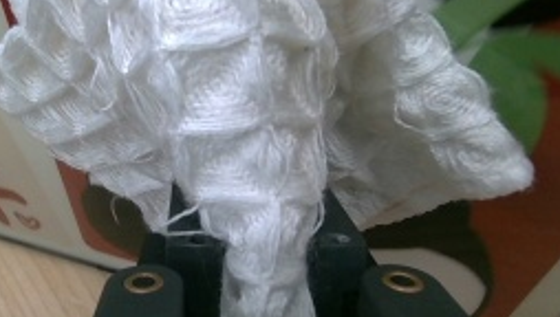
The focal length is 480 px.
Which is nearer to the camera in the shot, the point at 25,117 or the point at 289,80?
the point at 289,80

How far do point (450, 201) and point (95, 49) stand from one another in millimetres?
72

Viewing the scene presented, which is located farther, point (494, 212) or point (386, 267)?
point (494, 212)

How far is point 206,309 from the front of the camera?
0.08 meters

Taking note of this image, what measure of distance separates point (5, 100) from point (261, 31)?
0.06 metres

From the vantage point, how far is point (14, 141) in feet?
0.47

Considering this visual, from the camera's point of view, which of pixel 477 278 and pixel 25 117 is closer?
pixel 25 117

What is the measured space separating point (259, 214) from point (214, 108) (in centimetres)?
1.8

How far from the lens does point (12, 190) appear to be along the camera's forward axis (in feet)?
0.55

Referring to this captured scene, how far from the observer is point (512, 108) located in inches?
3.46

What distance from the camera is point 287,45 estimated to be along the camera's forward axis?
7.1cm

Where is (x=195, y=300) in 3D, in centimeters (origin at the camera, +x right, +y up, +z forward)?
(-1.4, -2.3, 7.7)

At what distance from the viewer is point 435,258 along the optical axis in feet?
0.43

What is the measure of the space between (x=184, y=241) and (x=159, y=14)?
35 mm

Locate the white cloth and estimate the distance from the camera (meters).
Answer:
(259,84), 0.071 meters

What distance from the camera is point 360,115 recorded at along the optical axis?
92 mm

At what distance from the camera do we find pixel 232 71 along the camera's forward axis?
0.07m

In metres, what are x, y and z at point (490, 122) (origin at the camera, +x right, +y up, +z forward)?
(0.033, 0.006, 0.083)
